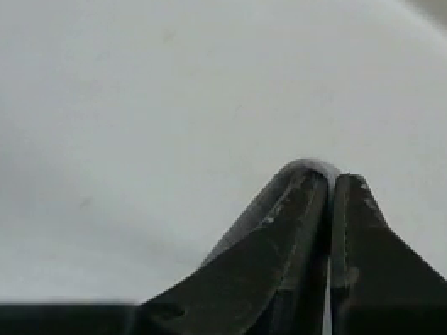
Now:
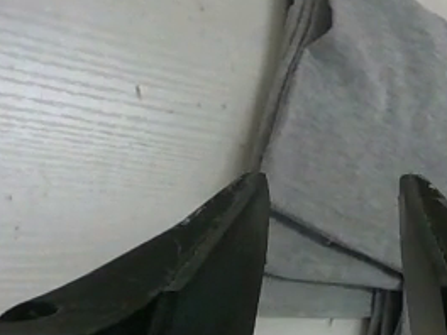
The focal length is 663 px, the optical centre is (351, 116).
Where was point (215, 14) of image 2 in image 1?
[162, 248]
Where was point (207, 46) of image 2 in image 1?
[154, 269]
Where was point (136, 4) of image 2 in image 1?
[106, 244]
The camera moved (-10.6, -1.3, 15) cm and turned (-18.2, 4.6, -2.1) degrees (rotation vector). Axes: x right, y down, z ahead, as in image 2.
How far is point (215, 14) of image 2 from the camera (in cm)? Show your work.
Same point in image 1: (162, 248)
Lens distortion: small
Without the rotation = (162, 248) rotated by (18.2, -4.6, 2.1) degrees = (104, 28)
Shift in x = 104 - 215 = -111 px
Pixels from centre = 104 - 351 = -247 px
Depth = (focal length × move right - pixels from centre × move ahead) / shift = (663 × (-10.6) - (-247) × 15) / (-111) = (-7027.8 - (-3705)) / (-111) = -3322.8 / (-111) = 29.9 cm
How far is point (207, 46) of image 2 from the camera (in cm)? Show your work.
Same point in image 1: (154, 269)
Lens distortion: small
Without the rotation = (154, 269) rotated by (18.2, -4.6, 2.1) degrees = (97, 48)
Shift in x = 97 - 207 = -110 px
Pixels from centre = 97 - 351 = -254 px
Depth = (focal length × move right - pixels from centre × move ahead) / shift = (663 × (-10.6) - (-254) × 15) / (-110) = (-7027.8 - (-3810)) / (-110) = -3217.8 / (-110) = 29.3 cm
